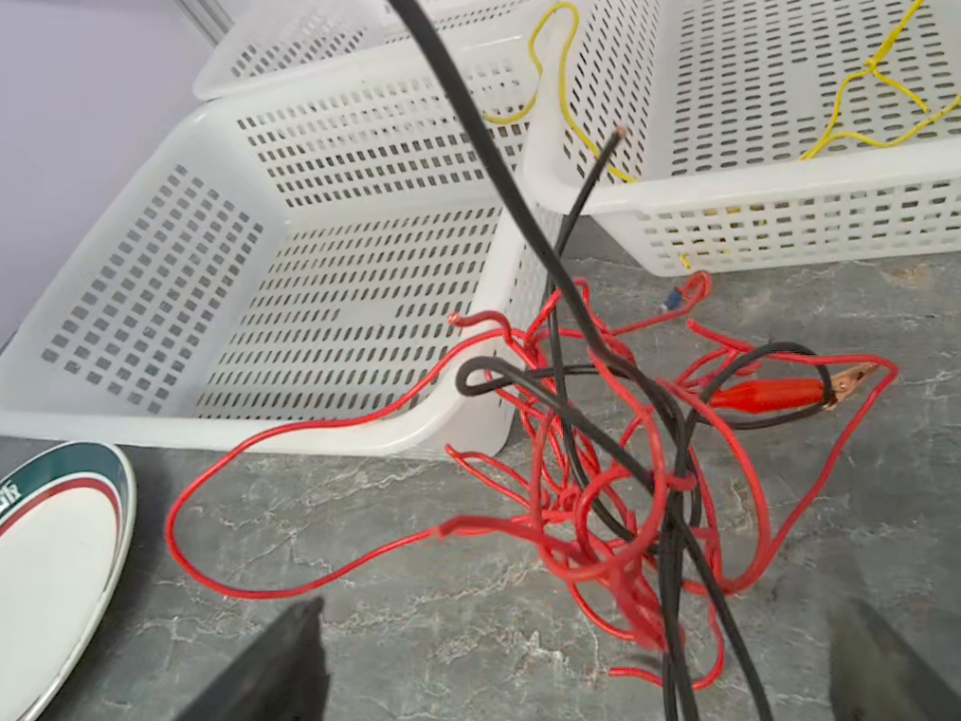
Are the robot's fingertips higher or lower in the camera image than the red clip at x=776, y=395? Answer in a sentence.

In the camera image, the robot's fingertips appear lower than the red clip at x=776, y=395.

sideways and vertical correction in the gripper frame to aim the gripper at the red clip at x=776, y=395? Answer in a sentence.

To line the gripper up with the red clip at x=776, y=395 in its own frame, it should move 100 millimeters to the right and 100 millimeters down.

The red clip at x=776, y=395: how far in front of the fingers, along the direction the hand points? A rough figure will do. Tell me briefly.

Something like 188 millimeters.

